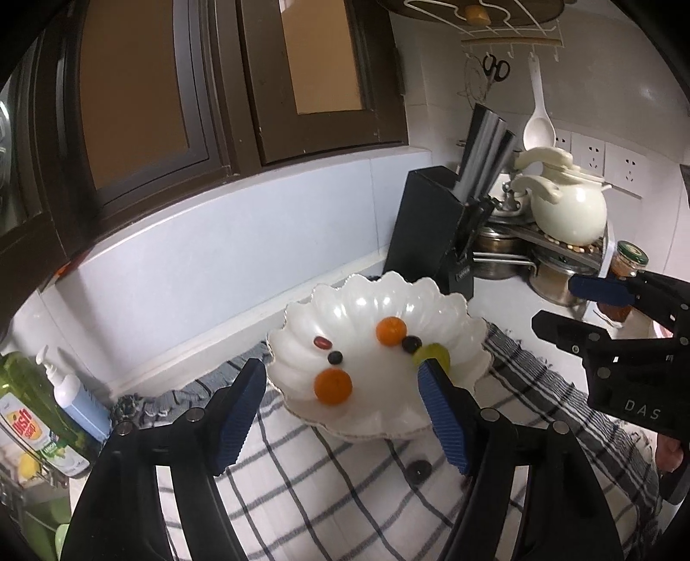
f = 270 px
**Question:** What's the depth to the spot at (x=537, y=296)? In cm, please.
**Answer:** 42.5 cm

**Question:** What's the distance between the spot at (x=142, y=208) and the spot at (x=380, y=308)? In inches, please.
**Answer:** 17.2 in

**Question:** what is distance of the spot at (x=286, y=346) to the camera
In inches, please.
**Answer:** 13.9 in

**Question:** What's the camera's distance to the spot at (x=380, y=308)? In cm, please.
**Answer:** 42.3 cm

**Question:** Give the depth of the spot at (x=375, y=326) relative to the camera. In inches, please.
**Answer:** 16.3 in

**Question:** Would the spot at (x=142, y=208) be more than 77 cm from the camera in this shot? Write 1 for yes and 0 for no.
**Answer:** 0

